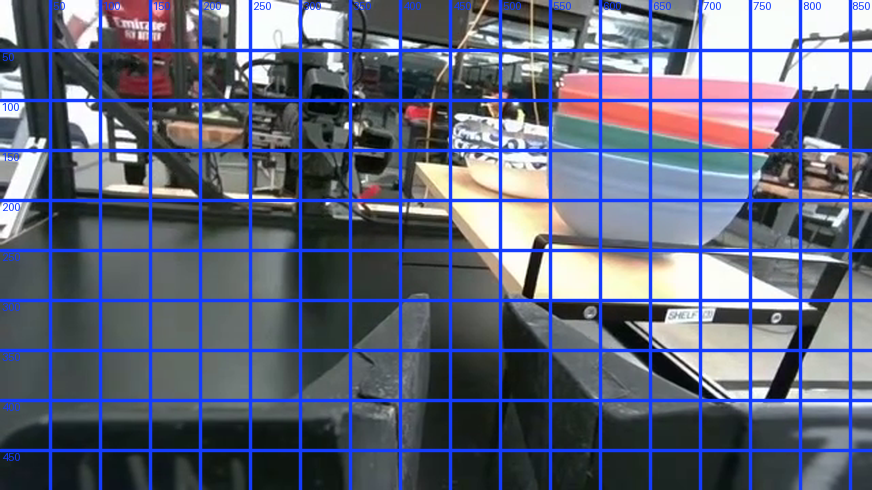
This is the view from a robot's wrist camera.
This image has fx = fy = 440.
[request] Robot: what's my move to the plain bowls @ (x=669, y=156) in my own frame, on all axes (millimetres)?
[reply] 130 mm to the right; 13 mm up; 170 mm forward
